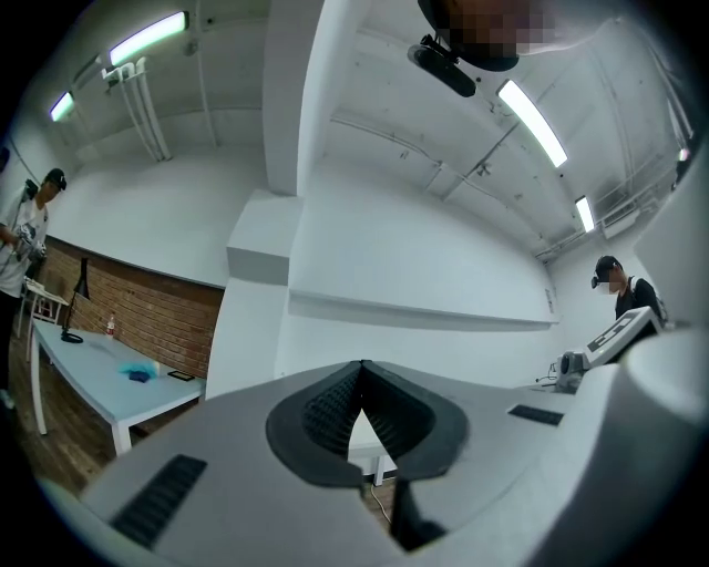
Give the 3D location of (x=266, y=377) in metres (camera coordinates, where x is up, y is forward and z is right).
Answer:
(-0.538, 0.797, -0.510)

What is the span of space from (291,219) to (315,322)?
28.84 inches

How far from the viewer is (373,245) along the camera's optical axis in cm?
136.1

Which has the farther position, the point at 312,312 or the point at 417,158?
the point at 417,158

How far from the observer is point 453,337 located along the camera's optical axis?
1.474 metres

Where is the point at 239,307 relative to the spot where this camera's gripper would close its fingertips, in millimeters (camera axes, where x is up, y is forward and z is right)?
(-104, 775, -718)

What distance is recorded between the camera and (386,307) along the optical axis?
4.386 ft

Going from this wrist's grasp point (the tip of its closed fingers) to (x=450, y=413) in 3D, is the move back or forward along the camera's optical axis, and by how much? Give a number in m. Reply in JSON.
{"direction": "back", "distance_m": 0.060}

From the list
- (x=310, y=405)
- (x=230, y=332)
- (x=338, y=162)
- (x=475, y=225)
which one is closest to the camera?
(x=310, y=405)

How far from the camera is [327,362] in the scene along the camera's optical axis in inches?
42.92

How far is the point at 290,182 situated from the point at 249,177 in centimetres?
73.2

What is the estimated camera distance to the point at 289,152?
78.7cm

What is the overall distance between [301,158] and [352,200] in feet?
2.132

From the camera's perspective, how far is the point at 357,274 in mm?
1221

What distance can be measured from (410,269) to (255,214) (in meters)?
1.247

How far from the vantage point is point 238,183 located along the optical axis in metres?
1.237

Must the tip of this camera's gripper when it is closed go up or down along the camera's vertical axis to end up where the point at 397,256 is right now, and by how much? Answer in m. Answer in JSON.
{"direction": "up", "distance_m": 0.266}

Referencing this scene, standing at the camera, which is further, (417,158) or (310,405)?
(417,158)

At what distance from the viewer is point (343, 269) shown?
120.1 centimetres

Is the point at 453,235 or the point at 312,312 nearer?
the point at 312,312

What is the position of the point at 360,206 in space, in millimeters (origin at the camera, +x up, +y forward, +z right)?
(697, 1480, 28)

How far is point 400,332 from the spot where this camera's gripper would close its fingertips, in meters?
1.323

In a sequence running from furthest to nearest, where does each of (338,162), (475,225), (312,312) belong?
(475,225), (338,162), (312,312)

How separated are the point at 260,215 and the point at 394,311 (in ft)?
4.097

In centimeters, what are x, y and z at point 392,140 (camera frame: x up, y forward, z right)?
(145.0, 139.7, 36.0)

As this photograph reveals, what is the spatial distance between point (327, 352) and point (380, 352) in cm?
40.6

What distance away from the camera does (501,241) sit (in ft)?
7.179
